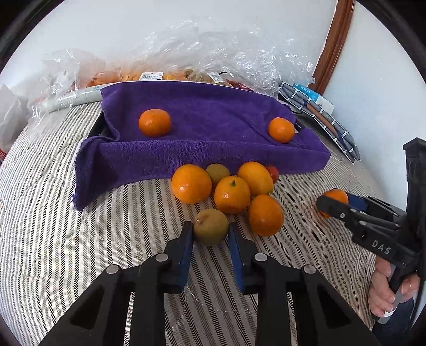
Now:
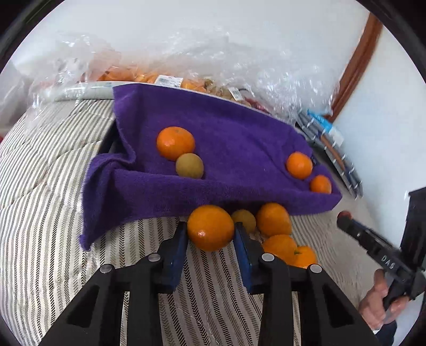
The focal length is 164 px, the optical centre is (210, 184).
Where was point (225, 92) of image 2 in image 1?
[204, 77]
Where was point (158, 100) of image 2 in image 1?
[141, 93]
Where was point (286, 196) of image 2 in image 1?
[259, 150]
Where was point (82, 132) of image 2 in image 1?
[78, 129]
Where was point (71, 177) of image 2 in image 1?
[70, 163]
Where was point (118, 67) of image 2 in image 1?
[104, 72]
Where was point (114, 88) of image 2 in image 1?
[101, 90]
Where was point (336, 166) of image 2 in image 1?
[328, 131]
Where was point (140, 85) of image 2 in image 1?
[124, 83]
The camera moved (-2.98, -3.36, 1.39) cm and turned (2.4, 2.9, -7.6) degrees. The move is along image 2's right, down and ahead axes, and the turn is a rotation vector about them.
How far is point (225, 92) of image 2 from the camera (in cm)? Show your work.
Match in image 1: (204, 77)
Lens distortion: too large to triangulate
Depth ≈ 32.1 cm
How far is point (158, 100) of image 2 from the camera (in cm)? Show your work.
Match in image 1: (141, 93)
Lens distortion: too large to triangulate
Depth ≈ 22.5 cm
